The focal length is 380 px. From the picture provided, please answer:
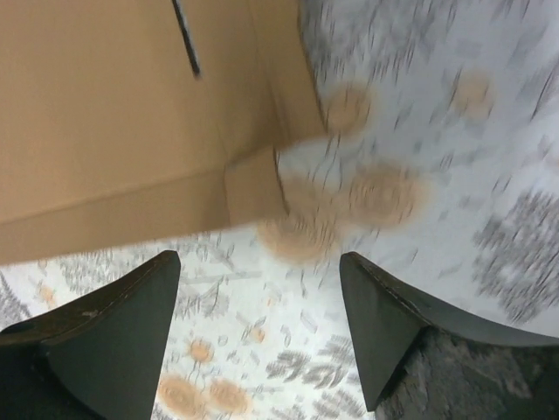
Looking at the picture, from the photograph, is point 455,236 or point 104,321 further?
point 455,236

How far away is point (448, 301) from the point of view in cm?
17.0

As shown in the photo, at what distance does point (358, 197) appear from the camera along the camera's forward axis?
166mm

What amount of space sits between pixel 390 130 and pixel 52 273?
24.7 centimetres

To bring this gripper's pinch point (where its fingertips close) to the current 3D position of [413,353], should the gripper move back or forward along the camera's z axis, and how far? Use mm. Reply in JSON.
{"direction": "back", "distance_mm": 68}

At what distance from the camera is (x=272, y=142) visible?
160 millimetres

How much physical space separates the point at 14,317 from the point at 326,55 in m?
0.322

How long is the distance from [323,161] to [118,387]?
0.116 m

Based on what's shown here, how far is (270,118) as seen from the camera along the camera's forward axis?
0.157m

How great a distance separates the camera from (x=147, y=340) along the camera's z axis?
0.108 m

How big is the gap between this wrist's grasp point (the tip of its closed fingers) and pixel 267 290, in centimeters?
5.8

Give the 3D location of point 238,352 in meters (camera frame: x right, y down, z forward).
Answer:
(-0.025, 0.086, 0.227)

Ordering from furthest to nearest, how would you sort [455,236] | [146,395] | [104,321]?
[455,236]
[146,395]
[104,321]

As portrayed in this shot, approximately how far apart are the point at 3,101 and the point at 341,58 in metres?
0.196

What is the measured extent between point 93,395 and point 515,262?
156 mm

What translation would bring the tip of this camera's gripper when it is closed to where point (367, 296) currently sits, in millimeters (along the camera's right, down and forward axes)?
(35, 6, -34)

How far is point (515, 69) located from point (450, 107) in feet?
0.074

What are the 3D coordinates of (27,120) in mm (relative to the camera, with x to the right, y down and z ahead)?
(-145, -52, 209)

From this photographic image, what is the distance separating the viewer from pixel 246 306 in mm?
211

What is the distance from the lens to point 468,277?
0.537 ft

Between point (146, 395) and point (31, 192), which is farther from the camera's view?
point (31, 192)

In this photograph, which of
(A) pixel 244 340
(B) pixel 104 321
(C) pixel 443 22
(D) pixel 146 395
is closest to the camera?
(B) pixel 104 321

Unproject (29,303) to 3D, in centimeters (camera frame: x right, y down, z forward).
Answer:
(-19.9, 7.4, 28.7)

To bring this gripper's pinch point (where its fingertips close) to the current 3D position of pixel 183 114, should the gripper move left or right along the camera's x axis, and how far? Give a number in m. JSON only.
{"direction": "left", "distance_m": 0.036}

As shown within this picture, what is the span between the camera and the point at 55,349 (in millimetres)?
60

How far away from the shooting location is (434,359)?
0.071 m

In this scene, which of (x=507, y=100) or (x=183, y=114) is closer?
(x=507, y=100)
